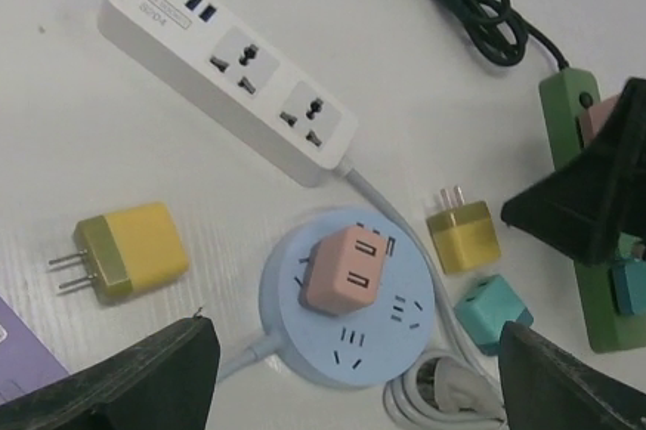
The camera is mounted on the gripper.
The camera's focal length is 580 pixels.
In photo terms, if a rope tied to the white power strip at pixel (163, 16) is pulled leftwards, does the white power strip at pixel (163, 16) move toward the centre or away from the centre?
away from the centre
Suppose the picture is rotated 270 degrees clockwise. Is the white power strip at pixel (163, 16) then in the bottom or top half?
bottom
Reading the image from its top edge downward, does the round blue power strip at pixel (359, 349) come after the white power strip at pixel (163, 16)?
yes
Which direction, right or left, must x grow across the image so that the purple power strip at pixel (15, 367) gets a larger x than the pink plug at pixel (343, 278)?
left
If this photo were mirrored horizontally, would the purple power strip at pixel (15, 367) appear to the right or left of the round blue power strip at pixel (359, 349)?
right
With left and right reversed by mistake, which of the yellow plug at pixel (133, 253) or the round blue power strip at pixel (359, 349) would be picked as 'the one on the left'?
the round blue power strip
